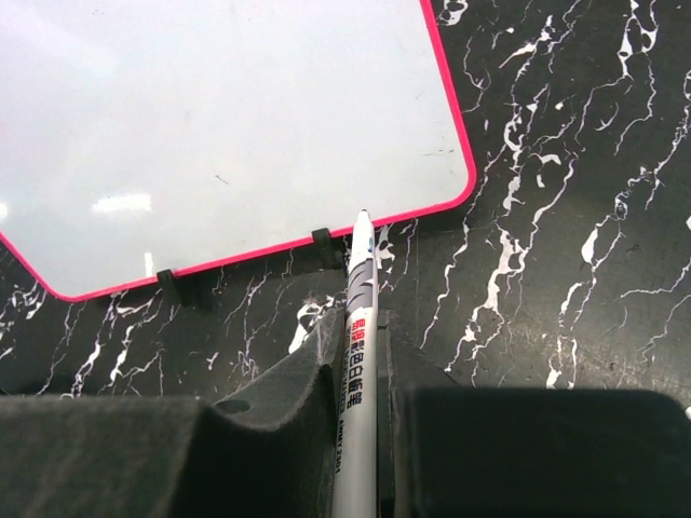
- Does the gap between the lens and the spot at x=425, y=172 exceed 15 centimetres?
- yep
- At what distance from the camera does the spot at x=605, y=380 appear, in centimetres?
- 29.9 centimetres
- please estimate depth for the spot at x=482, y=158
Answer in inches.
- 14.9 inches
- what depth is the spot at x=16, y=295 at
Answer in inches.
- 20.9 inches
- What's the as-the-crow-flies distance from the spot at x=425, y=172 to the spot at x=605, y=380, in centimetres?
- 18.7 centimetres
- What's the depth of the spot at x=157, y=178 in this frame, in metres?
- 0.373 metres
